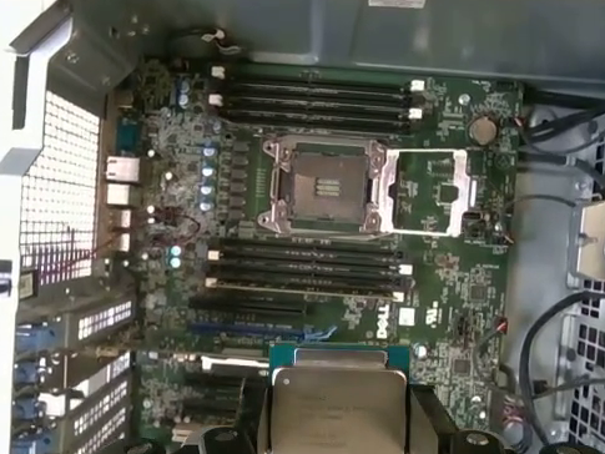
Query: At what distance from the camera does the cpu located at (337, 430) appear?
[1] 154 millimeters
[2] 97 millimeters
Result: [1] 154 millimeters
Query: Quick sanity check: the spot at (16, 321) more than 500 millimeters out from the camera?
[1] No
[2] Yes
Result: [1] No
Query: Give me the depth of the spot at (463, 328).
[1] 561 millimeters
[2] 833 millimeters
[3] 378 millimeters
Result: [3] 378 millimeters
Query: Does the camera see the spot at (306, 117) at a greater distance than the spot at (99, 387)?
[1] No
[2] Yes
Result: [2] Yes
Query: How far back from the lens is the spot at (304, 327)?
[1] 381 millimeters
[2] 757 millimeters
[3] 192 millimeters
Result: [1] 381 millimeters
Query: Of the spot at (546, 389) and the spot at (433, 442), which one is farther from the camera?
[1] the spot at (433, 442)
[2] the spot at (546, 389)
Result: [2] the spot at (546, 389)
